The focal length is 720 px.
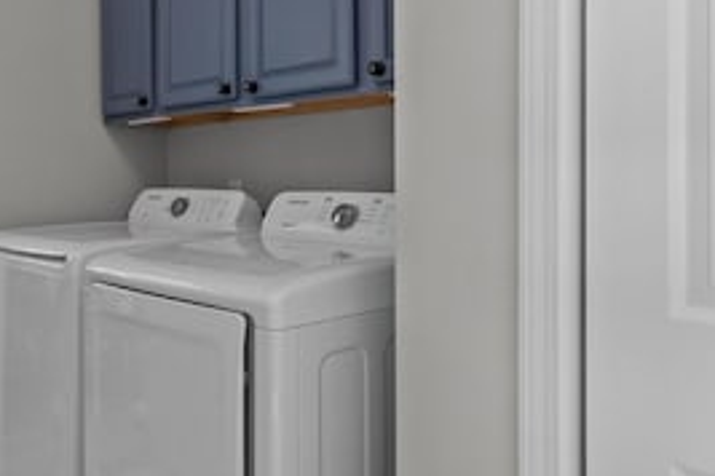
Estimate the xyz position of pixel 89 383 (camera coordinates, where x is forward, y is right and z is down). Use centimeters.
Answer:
(164, -62, 33)

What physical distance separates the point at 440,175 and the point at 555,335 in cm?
28

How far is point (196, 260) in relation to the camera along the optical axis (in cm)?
159

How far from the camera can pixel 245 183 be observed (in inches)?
103

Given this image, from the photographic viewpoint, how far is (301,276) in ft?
4.42

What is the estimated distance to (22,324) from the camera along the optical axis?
1.93 meters

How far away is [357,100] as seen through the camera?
2050 millimetres

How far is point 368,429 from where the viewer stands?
142 centimetres

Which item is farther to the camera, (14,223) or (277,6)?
(14,223)

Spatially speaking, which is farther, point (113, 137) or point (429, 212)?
point (113, 137)

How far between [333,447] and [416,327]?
1.12 feet

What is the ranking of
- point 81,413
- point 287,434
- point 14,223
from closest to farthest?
point 287,434, point 81,413, point 14,223

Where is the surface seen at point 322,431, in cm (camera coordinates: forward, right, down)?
(133, -7, 34)

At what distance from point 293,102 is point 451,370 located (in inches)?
45.2

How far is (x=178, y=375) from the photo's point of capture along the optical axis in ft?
4.58

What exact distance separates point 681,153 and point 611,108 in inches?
3.9

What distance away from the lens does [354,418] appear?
4.57 feet

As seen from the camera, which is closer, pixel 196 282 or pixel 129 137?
pixel 196 282

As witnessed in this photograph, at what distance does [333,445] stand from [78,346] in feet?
2.42

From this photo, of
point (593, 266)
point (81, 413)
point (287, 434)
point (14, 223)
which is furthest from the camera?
point (14, 223)

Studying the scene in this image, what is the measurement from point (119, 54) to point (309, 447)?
5.87 feet

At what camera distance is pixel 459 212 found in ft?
3.54

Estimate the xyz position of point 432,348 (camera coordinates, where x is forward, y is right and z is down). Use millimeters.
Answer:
(1131, 105, 163)
